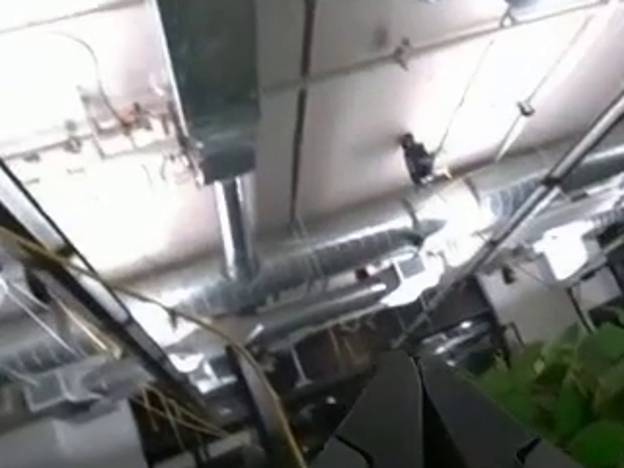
* **point <445, 123> depth (from camera):** 4.06 metres.
* **point <357, 178> depth (from camera):** 4.33 metres.
* **3D dist point <78, 170> to point <90, 363>:** 1.83 metres.
* **point <285, 223> camera range:** 4.53 metres.
